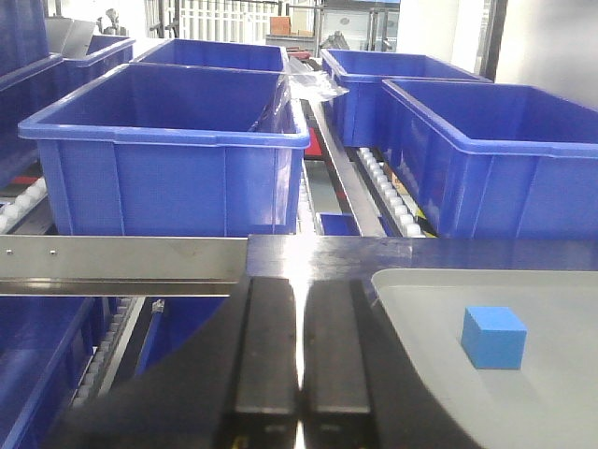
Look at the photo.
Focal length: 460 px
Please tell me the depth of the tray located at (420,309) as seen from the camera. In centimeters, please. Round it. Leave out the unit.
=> 43
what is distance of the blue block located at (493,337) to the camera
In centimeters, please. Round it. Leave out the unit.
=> 35
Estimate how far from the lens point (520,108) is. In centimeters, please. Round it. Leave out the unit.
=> 100
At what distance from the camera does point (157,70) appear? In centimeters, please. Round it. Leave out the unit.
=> 93
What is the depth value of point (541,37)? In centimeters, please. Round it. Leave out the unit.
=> 112
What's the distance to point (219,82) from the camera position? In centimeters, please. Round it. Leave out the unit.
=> 95
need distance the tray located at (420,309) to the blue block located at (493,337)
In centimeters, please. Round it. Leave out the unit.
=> 9
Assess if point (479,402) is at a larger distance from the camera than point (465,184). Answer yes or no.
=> No.
